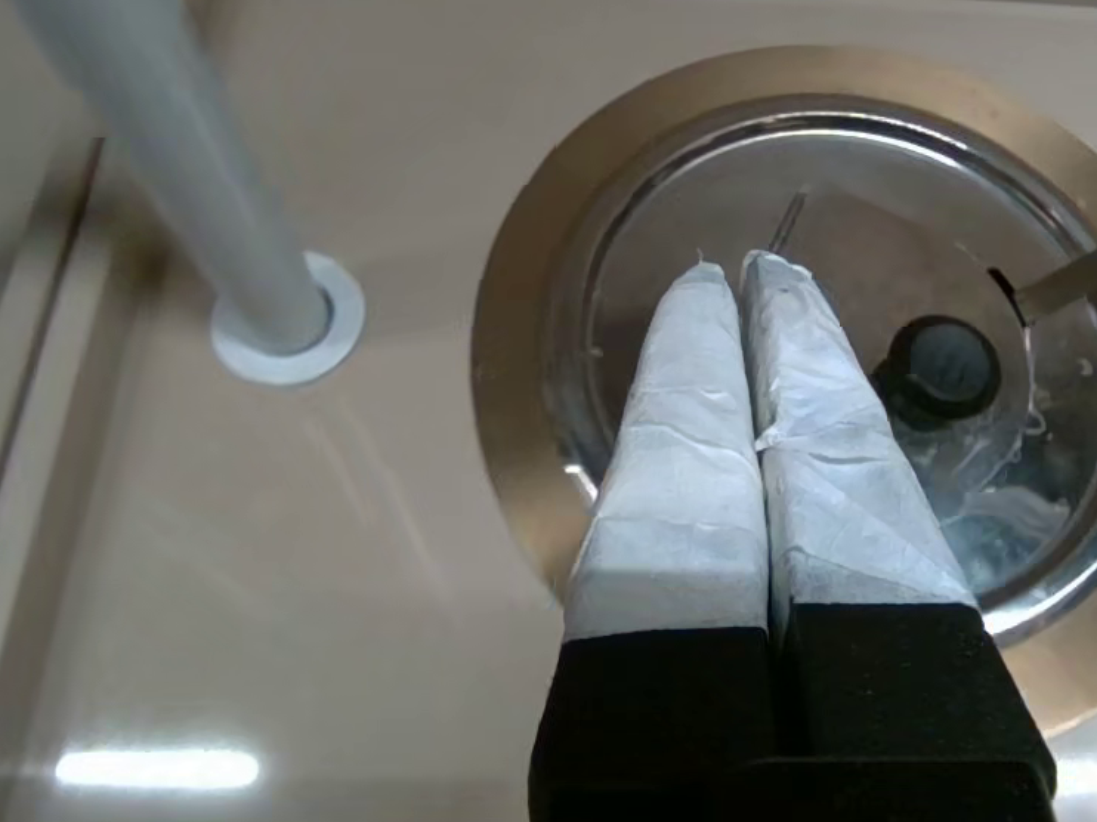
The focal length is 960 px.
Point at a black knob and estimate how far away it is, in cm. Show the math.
Position in the image: (936, 377)
Opposite edges: (912, 323), (959, 418)
Size in the image = √((959 − 912)² + (418 − 323)²) = 106 px
True size ≈ 4.0 cm
Distance from the camera = focal length × true size / size in the image = 960 × 4.0 / 106 = 36.2 cm
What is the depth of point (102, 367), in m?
0.346
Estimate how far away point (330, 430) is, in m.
0.356
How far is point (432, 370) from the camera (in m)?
0.369
